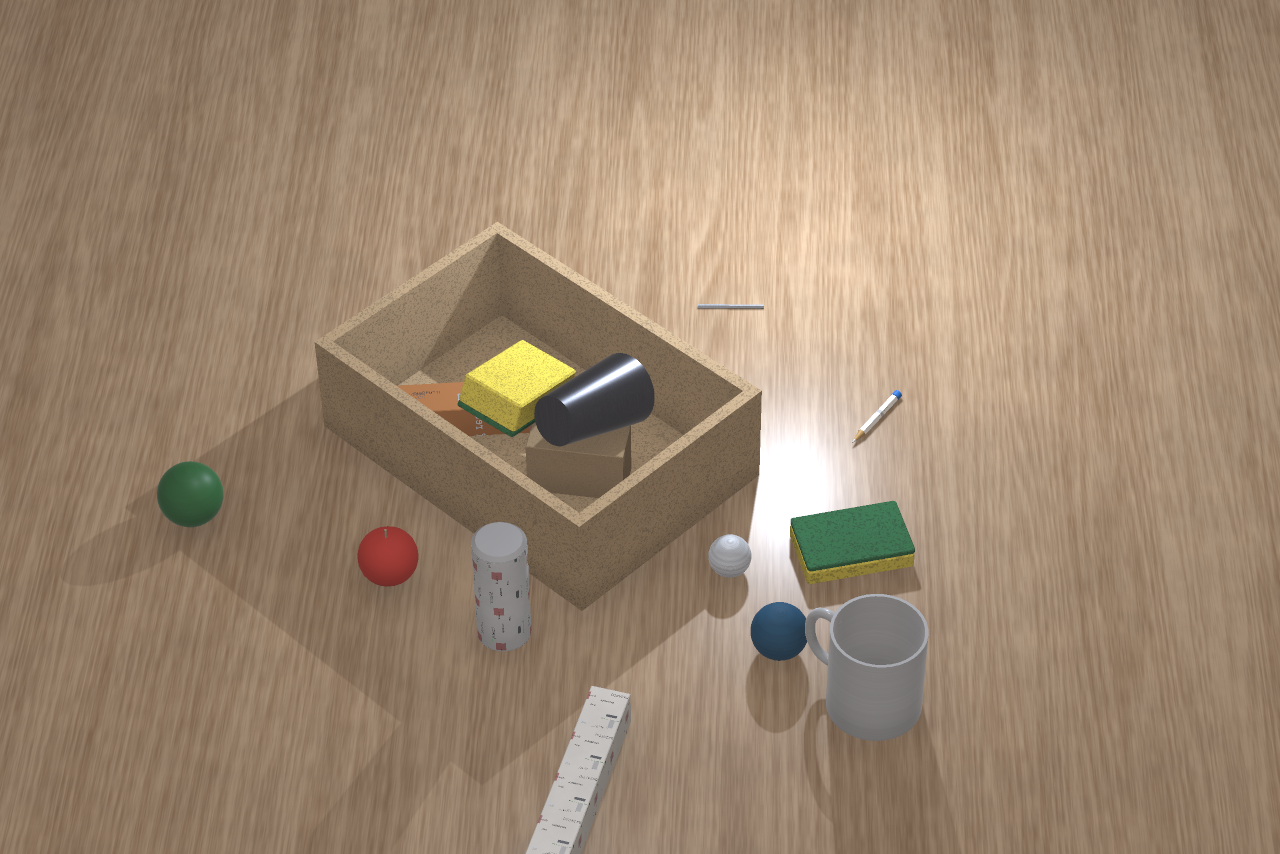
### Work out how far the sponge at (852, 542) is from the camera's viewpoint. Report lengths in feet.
9.7

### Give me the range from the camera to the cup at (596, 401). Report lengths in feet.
9.7

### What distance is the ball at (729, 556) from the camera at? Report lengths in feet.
9.6

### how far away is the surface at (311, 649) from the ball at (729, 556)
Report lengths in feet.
1.4

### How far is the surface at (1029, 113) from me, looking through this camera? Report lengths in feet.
11.4

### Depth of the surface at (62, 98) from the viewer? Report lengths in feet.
11.5

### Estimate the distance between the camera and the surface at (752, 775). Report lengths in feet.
9.1

